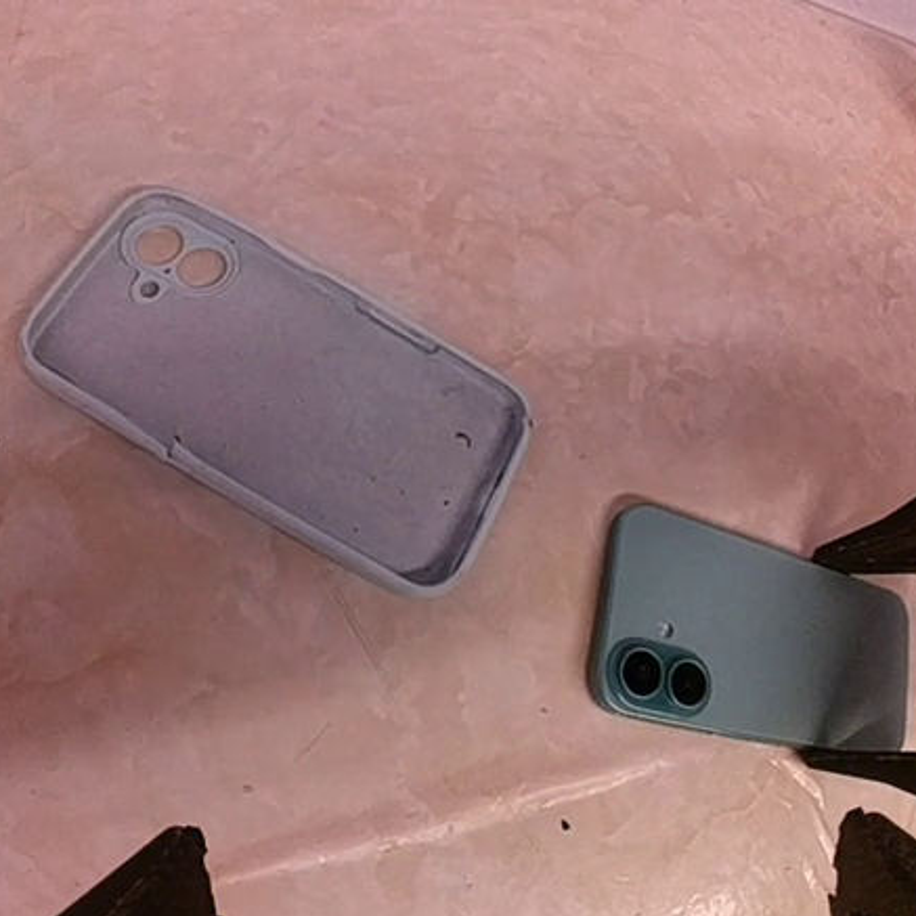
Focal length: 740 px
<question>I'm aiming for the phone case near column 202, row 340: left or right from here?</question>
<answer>Left</answer>
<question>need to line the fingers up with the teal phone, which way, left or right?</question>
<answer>Right</answer>
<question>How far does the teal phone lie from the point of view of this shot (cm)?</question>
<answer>Roughly 24.5 centimeters</answer>
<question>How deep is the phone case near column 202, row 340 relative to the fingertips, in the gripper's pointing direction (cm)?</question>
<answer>Roughly 14.6 centimeters</answer>
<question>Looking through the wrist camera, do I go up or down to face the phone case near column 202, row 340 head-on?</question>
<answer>Up</answer>
